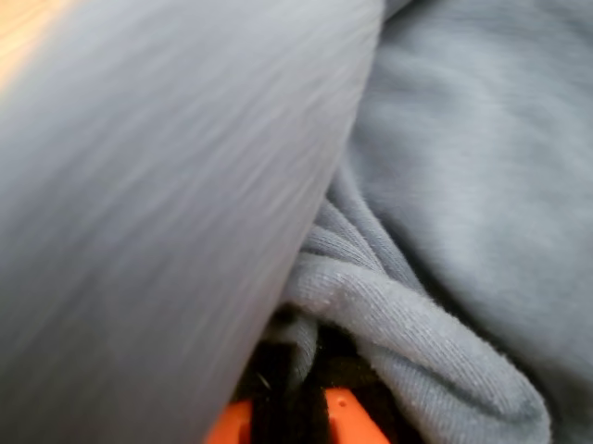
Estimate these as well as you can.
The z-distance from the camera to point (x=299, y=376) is 8 centimetres.
